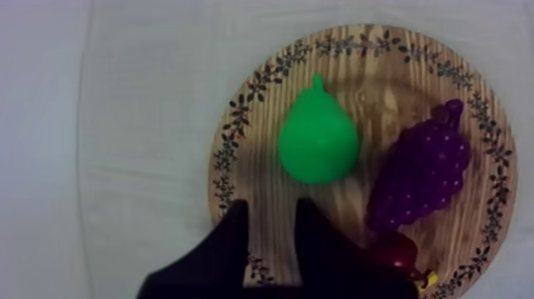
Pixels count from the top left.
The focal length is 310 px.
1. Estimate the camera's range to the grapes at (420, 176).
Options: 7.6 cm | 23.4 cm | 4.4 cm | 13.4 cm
23.4 cm
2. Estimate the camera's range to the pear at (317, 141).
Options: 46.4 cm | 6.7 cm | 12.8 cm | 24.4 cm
24.4 cm
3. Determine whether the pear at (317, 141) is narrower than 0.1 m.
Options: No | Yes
Yes
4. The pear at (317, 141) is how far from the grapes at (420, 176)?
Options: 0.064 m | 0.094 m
0.094 m
